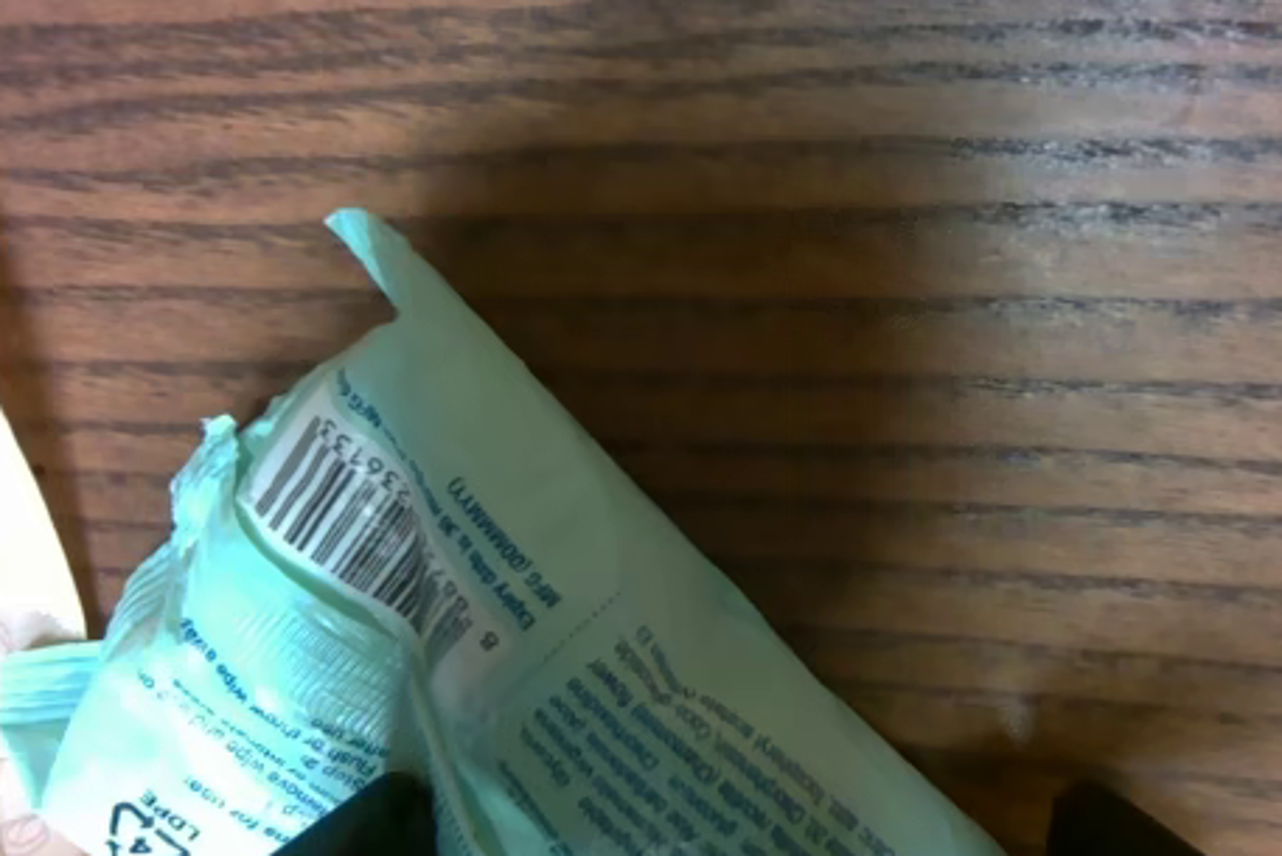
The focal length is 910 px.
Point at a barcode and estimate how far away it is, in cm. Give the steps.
Position in the image: (332, 506)
Opposite edges: (284, 461), (470, 610)
Size in pixels = sqrt((470 - 284)^2 + (610 - 461)^2) = 238 px
Actual size ≈ 2.2 cm
Distance = focal length * actual size / size in pixels = 910 * 2.2 / 238 = 8.4 cm
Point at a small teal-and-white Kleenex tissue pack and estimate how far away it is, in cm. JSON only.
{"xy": [424, 602], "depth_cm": 7.9}
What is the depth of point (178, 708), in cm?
8.8
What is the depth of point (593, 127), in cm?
9.2
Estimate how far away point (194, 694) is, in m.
0.087
